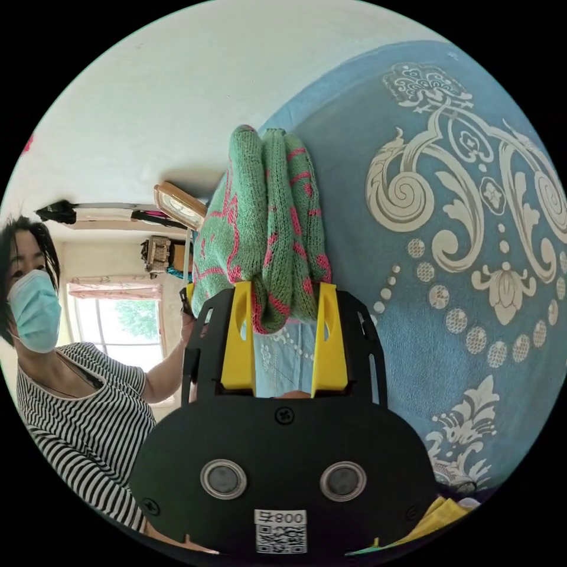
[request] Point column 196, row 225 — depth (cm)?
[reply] 88.5 cm
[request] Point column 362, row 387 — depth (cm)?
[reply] 5.7 cm
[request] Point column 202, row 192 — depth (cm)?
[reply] 71.9 cm
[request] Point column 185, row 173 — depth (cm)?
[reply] 53.8 cm
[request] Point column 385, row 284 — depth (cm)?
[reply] 12.6 cm
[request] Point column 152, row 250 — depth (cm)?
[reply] 166.3 cm
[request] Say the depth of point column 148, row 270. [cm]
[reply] 166.3 cm
